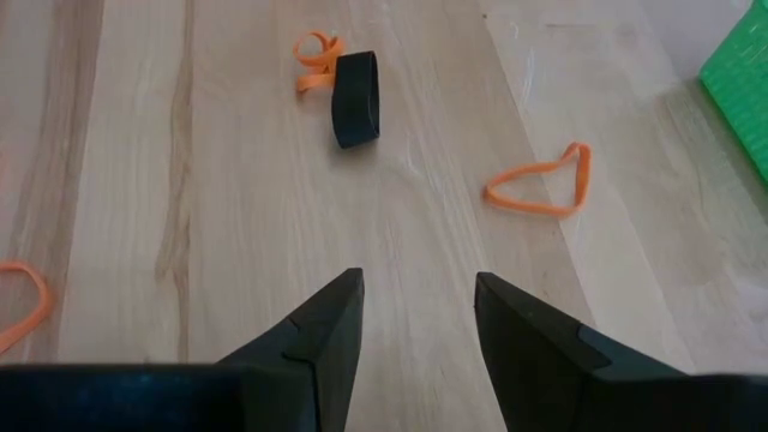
the green basket at (735, 72) left/right of gripper	Right.
the green basket at (735, 72) forward separation from the fingertips along the approach axis	17.5 cm.
tool-frame move to the orange strip at (580, 149)	Right by 10.6 cm, up by 1.2 cm and forward by 13.9 cm.
